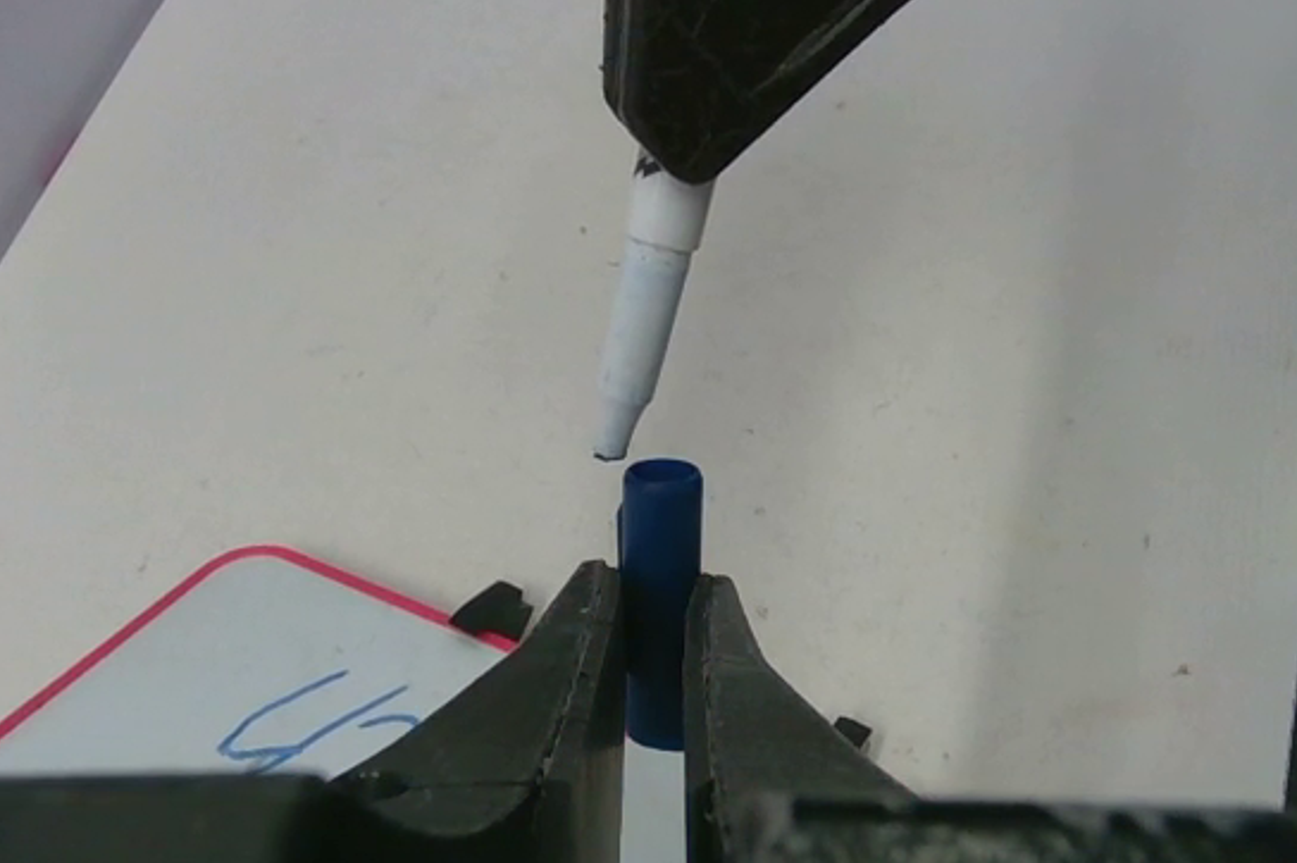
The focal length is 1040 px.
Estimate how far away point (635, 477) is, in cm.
14.1
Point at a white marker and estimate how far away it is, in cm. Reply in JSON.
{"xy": [668, 203], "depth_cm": 12.1}
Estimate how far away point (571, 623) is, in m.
0.119
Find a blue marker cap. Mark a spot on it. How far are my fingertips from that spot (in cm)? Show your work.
Where the fingertips would meet: pixel (659, 597), depth ≈ 14.9 cm
Blue marker cap: pixel (661, 480), depth ≈ 13.9 cm
Ahead = object depth - fingertip depth = 13.9 - 14.9 = -1.0 cm
Right of the fingertips ≈ 0.1 cm
Down from the fingertips ≈ -1.7 cm
Distance = √(ahead² + right² + down²) = √((-1.0)² + 0.1² + (-1.7)²) = 2.0 cm
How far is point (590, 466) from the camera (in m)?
0.461
